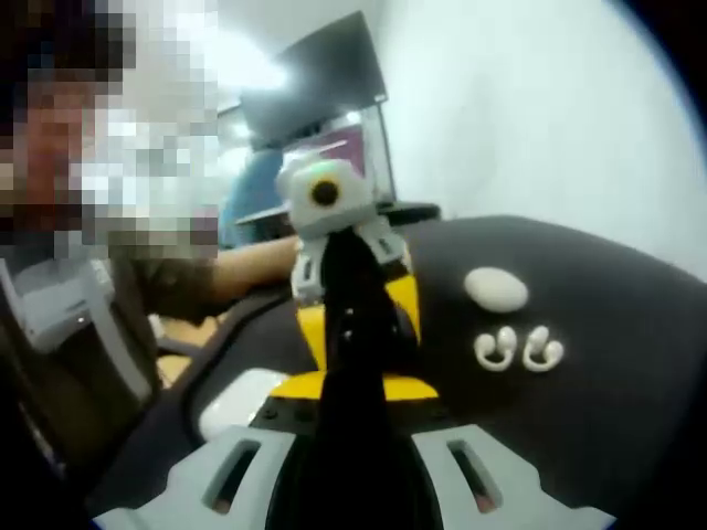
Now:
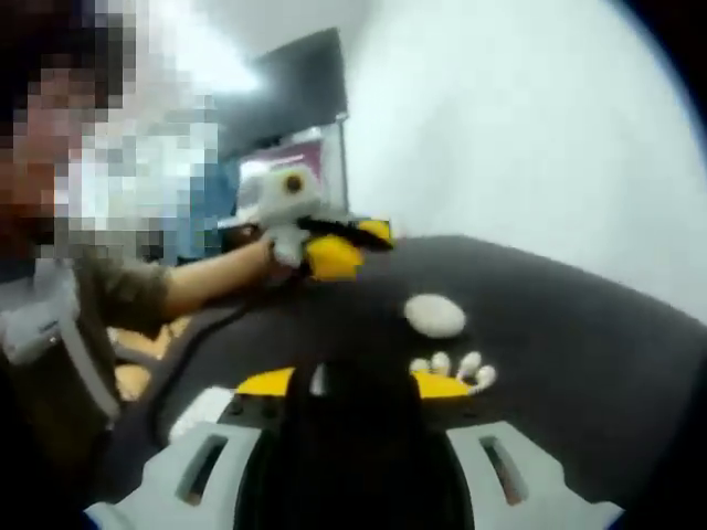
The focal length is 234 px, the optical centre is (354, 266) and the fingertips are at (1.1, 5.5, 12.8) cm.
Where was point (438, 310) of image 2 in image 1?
[499, 284]
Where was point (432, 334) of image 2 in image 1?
[496, 308]
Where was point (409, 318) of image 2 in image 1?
[470, 292]
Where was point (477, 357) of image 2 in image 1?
[545, 332]
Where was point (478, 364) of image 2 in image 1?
[546, 340]
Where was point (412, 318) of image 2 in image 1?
[474, 292]
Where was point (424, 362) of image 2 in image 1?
[490, 338]
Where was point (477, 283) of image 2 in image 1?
[534, 260]
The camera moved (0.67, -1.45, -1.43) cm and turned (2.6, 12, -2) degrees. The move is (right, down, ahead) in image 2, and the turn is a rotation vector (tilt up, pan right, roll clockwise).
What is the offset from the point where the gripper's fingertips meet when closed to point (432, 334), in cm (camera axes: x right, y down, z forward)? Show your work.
Match in image 1: (496, 308)
Lens distortion: too large to triangulate
Estimated depth: about 18.4 cm
Right of the camera: about 6.5 cm
Down from the camera: about 5.7 cm
Offset = (right, down, depth) - fingertips = (6.5, 5.7, 18.4) - (1.1, 5.5, 12.8) = (5.4, 0.2, 5.6) cm
Is that point where the fingertips would close? no
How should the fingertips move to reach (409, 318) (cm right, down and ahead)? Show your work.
Match in image 1: (470, 292)
Lens distortion: too large to triangulate
Estimated depth: about 20.9 cm
Right of the camera: about 5.0 cm
Down from the camera: about 4.9 cm
Offset = (right, down, depth) - fingertips = (5.0, 4.9, 20.9) - (1.1, 5.5, 12.8) = (3.9, -0.6, 8.1) cm
Is that point where the fingertips would close? no
